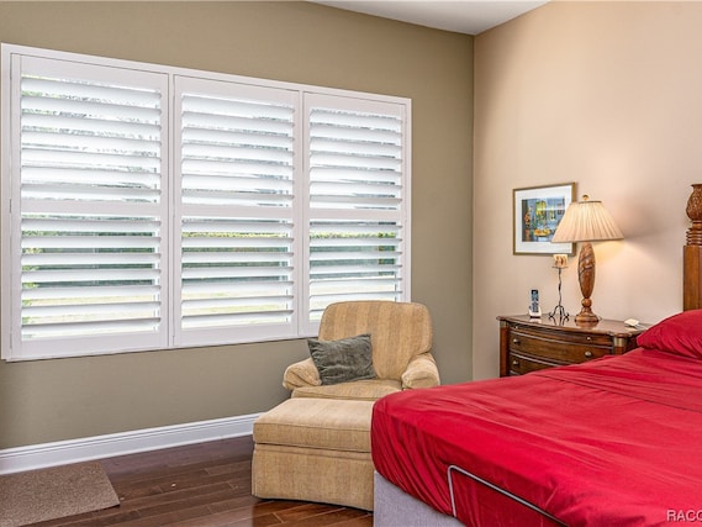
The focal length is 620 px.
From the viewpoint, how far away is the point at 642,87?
3.81 metres

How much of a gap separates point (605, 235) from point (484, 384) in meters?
1.68

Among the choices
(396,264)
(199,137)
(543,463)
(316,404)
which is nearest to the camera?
(543,463)

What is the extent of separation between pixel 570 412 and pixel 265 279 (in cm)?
258

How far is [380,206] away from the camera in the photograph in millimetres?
4759

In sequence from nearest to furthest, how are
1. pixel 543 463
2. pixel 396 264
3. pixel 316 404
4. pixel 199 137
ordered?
pixel 543 463 < pixel 316 404 < pixel 199 137 < pixel 396 264

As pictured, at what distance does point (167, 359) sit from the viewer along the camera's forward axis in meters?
4.03

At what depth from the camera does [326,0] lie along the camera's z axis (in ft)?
14.6

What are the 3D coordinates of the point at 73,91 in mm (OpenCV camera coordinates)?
(-1657, -1024, 3694)

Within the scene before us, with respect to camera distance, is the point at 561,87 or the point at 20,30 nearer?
the point at 20,30

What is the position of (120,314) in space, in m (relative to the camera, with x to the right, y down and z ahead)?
(-1.44, 0.32, 3.86)

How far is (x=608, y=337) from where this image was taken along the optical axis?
350 centimetres

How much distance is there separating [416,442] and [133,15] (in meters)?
3.21

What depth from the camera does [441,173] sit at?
5.04 meters

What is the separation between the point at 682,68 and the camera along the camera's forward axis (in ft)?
11.7

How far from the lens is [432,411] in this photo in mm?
2239

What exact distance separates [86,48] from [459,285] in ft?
10.6

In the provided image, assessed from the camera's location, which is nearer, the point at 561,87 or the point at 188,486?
the point at 188,486

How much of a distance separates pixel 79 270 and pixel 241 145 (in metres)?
1.31

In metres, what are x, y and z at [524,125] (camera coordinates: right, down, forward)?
(1.33, -1.06, 4.70)

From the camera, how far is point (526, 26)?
4.66 meters

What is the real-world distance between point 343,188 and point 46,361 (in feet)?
7.49

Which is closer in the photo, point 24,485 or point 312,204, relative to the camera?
point 24,485
